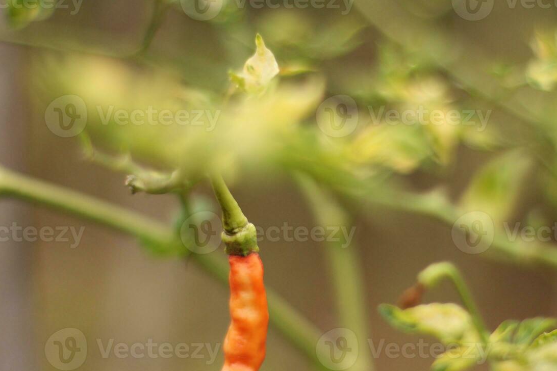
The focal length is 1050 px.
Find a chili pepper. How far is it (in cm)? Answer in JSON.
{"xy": [241, 345], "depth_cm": 21.3}
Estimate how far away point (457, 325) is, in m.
0.235
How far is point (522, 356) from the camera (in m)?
0.228
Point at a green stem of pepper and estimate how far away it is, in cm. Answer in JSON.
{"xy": [233, 221], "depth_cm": 21.1}
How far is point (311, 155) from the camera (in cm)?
32.0
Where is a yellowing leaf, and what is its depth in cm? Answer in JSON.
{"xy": [432, 321], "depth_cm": 23.4}
